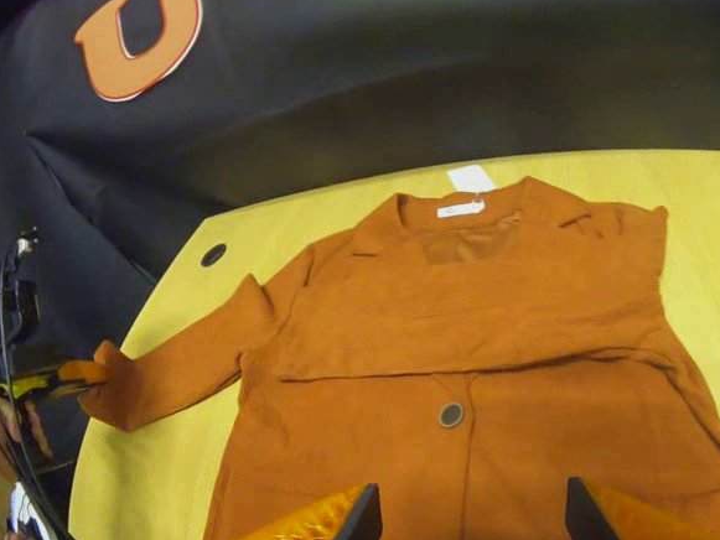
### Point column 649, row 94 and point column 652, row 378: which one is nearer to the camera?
point column 652, row 378

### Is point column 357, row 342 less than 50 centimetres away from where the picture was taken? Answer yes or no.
yes

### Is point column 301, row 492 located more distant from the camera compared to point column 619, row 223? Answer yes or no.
no

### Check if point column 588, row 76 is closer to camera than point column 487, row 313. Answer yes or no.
no

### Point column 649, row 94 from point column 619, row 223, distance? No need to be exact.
23 centimetres

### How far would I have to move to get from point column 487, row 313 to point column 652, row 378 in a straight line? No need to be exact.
15 centimetres

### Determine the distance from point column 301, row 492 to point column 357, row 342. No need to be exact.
16 centimetres

